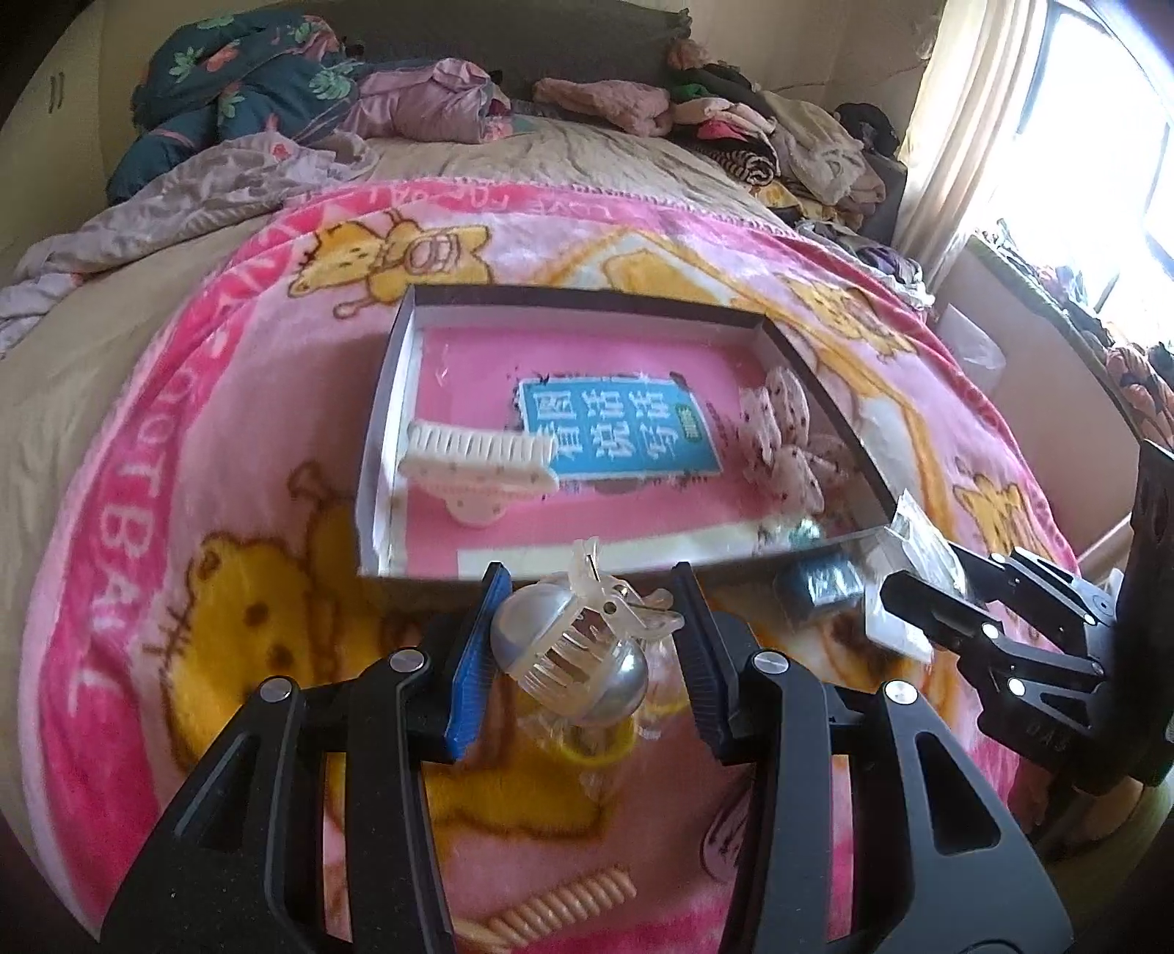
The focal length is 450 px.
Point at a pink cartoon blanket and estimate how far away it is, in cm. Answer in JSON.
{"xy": [210, 415], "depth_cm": 21.9}
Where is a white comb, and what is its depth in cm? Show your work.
Location: (478, 472)
Edges: (397, 467), (558, 485)
Apparent size = sqrt((558 - 397)^2 + (485 - 467)^2) = 162 px
Real size ≈ 7.5 cm
Depth = focal length * real size / apparent size = 450 * 7.5 / 162 = 20.8 cm
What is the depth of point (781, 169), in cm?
130.1
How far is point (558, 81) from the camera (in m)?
1.22
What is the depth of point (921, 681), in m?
0.21
